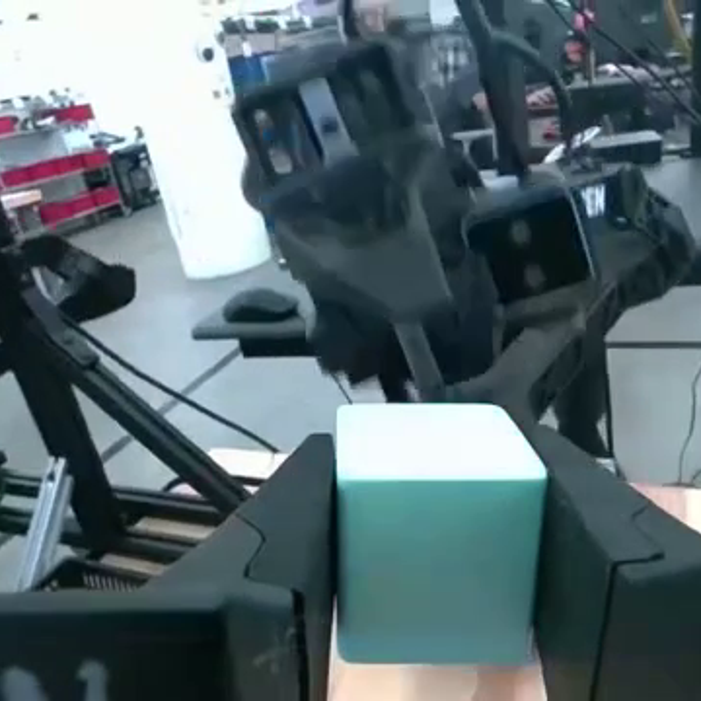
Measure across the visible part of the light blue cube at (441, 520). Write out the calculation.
True span ≈ 3.9 cm
Endpoints: (441, 404), (441, 664)
Span in pixels = 664 − 404 = 260 px
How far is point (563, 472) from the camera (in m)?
0.085
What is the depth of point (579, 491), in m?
0.079
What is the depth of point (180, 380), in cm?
293.9
